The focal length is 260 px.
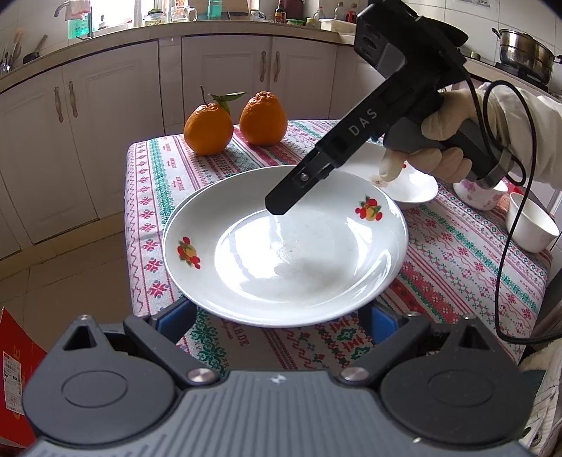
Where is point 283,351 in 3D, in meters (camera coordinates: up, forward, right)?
(-0.076, 0.163, 0.003)

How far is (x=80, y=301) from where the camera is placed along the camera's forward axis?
76.6 centimetres

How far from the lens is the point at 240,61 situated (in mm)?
876

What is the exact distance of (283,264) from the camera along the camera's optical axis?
0.178m

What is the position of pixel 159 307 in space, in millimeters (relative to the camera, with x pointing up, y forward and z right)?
(-54, 178, -90)

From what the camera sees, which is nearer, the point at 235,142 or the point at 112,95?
the point at 235,142

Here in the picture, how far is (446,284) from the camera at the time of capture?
0.214 m

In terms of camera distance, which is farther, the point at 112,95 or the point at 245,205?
the point at 112,95

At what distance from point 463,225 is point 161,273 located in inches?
14.56

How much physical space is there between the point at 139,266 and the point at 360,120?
20.6 cm

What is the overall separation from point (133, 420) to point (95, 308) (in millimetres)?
991

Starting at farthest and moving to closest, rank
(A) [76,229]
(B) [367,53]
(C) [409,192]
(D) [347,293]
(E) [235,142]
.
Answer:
(A) [76,229] > (E) [235,142] > (C) [409,192] > (B) [367,53] > (D) [347,293]

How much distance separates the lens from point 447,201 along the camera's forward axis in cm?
34.3

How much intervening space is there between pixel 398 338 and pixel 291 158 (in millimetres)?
355

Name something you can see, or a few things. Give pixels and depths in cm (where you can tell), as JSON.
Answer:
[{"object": "white bowl", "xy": [530, 225]}, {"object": "flowered cup", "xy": [481, 197], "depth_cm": 30.6}]

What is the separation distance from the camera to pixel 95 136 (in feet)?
2.459

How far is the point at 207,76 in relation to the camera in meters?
0.855

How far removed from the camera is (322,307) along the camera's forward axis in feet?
0.462
